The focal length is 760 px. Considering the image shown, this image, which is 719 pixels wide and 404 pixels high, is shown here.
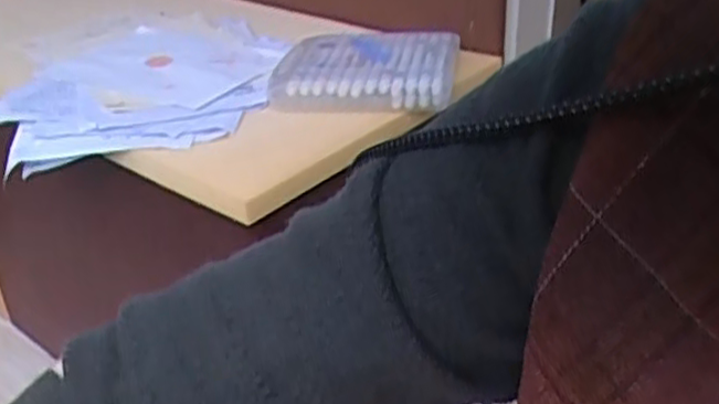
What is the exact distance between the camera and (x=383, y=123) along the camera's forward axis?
29.06 inches

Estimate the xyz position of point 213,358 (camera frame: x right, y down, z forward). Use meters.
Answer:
(-0.052, 0.055, 0.269)

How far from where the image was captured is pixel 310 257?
0.265 m

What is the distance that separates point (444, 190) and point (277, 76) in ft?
1.964

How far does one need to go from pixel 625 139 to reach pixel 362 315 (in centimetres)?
10.0

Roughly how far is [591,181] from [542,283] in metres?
0.036

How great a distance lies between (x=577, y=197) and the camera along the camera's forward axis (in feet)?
0.706

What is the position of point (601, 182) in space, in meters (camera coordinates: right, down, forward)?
(0.067, -0.005, 0.210)

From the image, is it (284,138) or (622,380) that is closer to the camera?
(622,380)

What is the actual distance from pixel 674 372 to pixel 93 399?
19.7 centimetres

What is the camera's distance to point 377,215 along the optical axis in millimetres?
252

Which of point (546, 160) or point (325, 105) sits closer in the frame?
point (546, 160)

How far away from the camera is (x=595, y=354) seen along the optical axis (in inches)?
8.72

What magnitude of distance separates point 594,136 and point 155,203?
60.0cm

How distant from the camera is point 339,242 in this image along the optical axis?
255 millimetres

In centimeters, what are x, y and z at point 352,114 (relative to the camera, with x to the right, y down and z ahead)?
(-0.6, -8.6, 74.0)

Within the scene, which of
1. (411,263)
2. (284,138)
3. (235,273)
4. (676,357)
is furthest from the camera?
(284,138)

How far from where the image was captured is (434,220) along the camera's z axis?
0.242 m

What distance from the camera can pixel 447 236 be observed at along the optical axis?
0.789 feet

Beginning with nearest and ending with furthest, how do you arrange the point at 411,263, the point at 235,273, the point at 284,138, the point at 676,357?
1. the point at 676,357
2. the point at 411,263
3. the point at 235,273
4. the point at 284,138

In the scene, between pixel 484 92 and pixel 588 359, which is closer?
pixel 588 359

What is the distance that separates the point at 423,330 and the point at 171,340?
9.4 centimetres

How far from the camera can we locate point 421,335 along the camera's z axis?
24.9 cm
